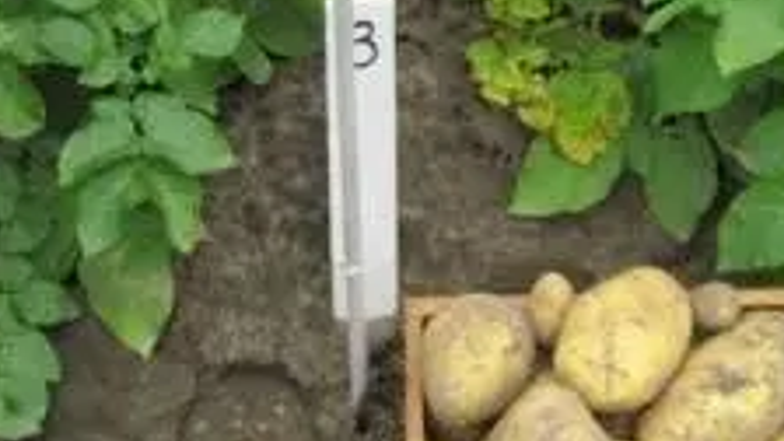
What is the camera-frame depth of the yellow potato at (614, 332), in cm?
220.7
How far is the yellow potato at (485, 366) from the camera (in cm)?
221.5
